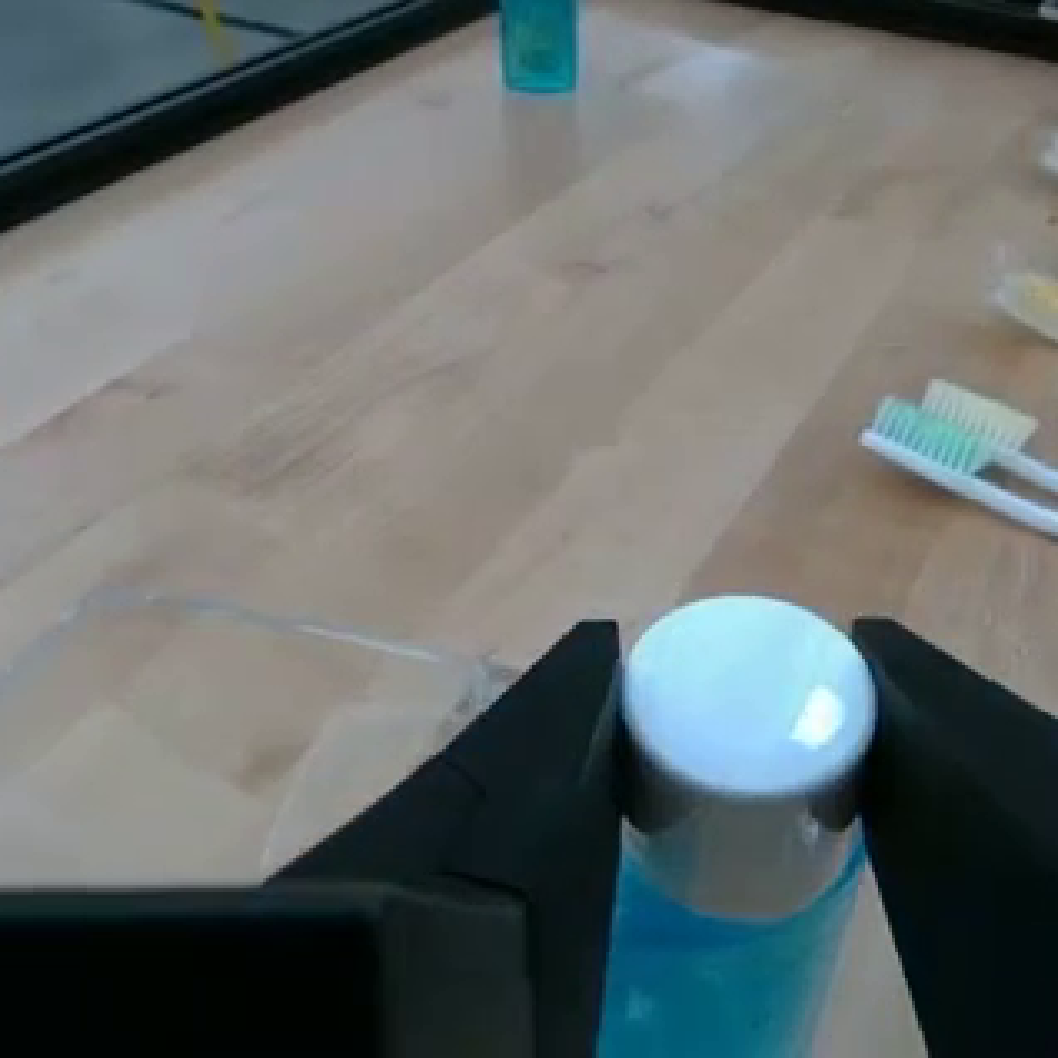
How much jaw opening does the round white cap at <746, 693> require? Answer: 0.019 m
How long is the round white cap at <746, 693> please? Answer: 0.028 m
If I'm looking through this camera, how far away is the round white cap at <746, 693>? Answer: 0.092 m
